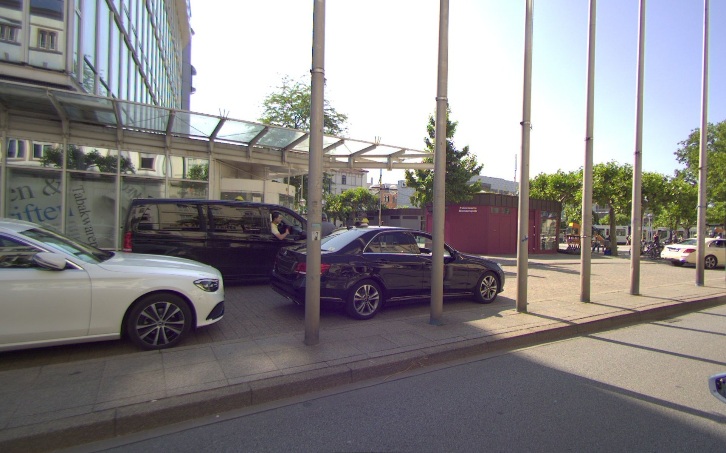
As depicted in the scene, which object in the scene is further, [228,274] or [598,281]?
[598,281]

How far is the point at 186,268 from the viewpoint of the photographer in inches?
185

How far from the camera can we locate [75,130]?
10923mm

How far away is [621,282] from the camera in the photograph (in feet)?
34.1

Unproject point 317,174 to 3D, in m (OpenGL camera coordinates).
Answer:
(-0.58, 0.64, -4.49)

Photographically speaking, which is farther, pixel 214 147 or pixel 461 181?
pixel 461 181

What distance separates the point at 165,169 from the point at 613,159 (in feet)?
81.9

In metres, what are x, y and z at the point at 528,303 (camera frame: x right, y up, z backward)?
(3.00, -1.32, -6.89)

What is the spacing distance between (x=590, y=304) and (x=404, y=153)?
31.0 feet

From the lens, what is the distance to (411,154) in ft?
51.2

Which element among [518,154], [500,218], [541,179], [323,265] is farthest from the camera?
[541,179]

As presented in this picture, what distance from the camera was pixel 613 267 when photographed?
14.6m

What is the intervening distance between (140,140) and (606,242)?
2895 cm

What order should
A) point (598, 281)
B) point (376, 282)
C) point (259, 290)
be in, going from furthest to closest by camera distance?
1. point (598, 281)
2. point (259, 290)
3. point (376, 282)

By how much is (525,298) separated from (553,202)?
19465mm

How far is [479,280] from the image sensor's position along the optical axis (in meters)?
7.44

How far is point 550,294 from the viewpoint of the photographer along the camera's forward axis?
25.9 feet

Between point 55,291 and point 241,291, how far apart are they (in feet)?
12.2

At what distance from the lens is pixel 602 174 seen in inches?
943

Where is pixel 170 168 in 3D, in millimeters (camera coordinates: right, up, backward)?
(-6394, 1918, -12204)

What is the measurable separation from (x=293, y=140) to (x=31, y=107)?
730cm

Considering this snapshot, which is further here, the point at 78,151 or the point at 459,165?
the point at 459,165

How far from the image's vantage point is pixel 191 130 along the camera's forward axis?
12.5 m
